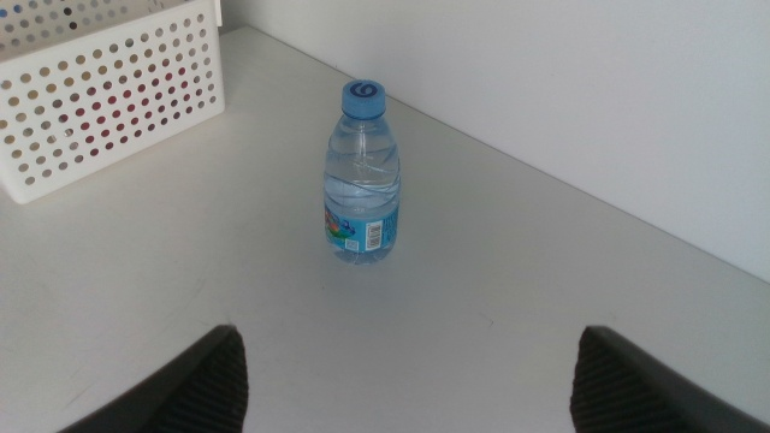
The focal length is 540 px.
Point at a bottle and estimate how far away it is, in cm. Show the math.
Location: (362, 175)
Edge pixels: (325, 172), (398, 172)
Size in pixels = 398 - 325 = 73 px
True size: about 5.9 cm
Distance from the camera = focal length * true size / size in pixels = 540 * 5.9 / 73 = 43.6 cm
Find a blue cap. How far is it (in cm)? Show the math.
Location: (362, 90)
Edge pixels: (342, 99), (384, 99)
Size in pixels = 384 - 342 = 42 px
True size: about 3.1 cm
Distance from the camera = focal length * true size / size in pixels = 540 * 3.1 / 42 = 39.9 cm
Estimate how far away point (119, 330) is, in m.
0.428
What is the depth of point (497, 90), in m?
0.586
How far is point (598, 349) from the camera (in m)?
0.105
